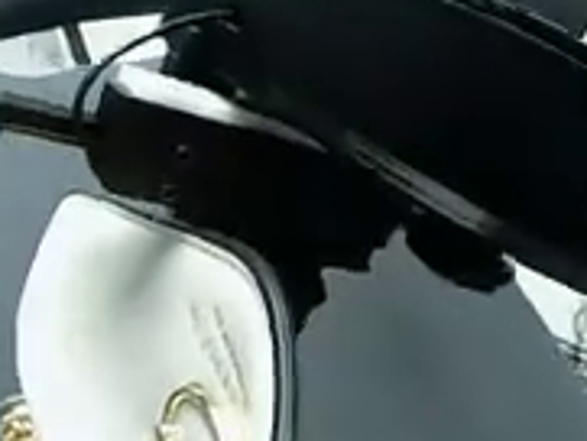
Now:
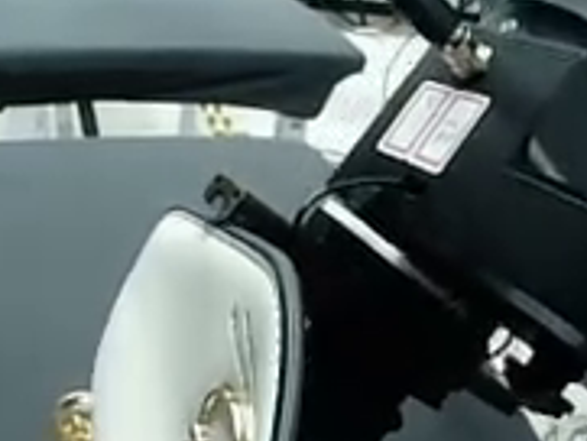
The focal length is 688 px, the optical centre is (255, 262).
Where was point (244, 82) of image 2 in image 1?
out of view
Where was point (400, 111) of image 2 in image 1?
moved
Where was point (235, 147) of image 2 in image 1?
hidden
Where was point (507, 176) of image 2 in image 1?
moved
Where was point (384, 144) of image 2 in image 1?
moved
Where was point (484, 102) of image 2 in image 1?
moved
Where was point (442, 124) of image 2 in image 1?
moved
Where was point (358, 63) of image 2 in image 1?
out of view
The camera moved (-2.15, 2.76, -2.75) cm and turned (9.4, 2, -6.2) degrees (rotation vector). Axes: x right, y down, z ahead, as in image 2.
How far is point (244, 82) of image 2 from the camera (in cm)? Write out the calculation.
Match in image 1: out of view, so can't triangulate
Depth by eye ≈ 111.6 cm
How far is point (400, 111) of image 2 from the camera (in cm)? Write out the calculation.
Match in image 1: it moved, so can't triangulate
Depth by eye ≈ 17.7 cm
